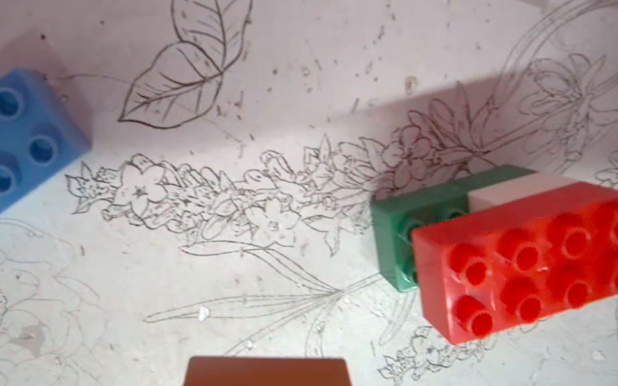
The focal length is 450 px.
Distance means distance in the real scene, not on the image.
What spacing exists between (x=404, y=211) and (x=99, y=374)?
14.0cm

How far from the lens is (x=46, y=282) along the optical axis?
0.17 metres

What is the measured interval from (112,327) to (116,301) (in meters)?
0.01

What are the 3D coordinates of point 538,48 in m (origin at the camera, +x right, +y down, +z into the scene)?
(0.093, -0.055, 0.198)

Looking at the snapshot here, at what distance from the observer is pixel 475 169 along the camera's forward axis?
202 millimetres

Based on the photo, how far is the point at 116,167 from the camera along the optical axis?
167mm

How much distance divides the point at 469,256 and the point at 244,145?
0.294 feet

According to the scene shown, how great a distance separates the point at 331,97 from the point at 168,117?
63 millimetres

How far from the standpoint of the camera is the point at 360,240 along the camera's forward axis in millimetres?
196

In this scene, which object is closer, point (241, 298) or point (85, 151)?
point (85, 151)

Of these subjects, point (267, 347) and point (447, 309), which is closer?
point (447, 309)

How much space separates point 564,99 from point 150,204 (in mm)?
177

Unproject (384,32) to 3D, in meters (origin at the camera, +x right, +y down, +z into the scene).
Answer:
(0.028, -0.057, 0.182)

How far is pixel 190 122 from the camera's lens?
170 millimetres

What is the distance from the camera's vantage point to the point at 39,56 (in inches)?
6.07

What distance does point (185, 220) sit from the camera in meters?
0.18

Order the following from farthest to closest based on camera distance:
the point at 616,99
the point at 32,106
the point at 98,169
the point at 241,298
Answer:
the point at 616,99 > the point at 241,298 > the point at 98,169 > the point at 32,106

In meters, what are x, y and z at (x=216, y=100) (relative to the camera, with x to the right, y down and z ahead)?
(-0.036, -0.032, 0.171)

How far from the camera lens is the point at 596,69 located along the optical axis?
206 millimetres

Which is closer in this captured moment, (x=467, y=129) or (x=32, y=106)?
(x=32, y=106)

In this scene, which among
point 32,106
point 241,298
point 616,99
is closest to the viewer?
point 32,106

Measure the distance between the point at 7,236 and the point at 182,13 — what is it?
10.2cm

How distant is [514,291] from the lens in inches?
5.75
